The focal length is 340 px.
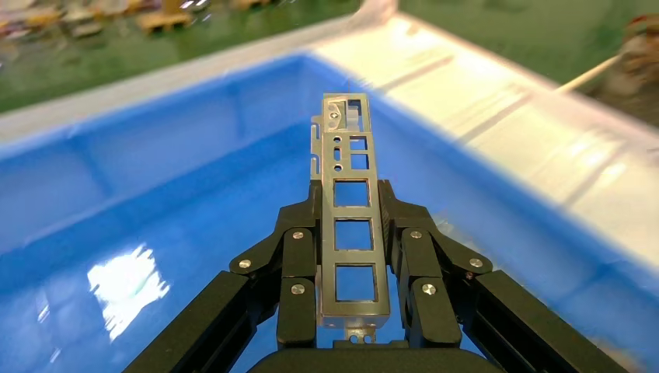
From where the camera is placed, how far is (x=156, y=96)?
25.4 centimetres

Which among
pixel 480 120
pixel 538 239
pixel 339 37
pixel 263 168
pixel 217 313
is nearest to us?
pixel 217 313

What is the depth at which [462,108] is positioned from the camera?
42.4 centimetres

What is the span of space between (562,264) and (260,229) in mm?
205

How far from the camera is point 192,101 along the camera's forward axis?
0.873ft

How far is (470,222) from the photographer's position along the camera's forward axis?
0.799 feet

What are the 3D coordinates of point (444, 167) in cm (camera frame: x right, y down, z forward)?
(8.2, -1.7, 24.1)

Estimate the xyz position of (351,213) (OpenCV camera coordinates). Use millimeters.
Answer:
(10, 10, 153)

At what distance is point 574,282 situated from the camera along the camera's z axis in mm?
201

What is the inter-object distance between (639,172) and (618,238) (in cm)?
10.8

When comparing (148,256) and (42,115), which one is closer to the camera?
(148,256)

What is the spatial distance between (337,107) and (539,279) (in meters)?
0.170

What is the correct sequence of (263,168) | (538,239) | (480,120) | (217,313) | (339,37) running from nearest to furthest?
(217,313)
(538,239)
(263,168)
(480,120)
(339,37)

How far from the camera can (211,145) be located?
0.303 meters

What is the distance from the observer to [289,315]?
0.090 m

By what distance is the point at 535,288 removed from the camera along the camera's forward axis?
22.2 centimetres

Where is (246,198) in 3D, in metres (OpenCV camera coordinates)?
(-0.070, 0.007, 0.285)

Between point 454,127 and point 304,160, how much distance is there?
0.193m

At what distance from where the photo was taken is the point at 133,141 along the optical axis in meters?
0.254

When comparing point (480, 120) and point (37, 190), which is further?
point (480, 120)

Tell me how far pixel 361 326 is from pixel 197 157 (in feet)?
0.742

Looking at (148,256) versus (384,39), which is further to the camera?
(384,39)

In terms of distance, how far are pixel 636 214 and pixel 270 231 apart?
0.340m
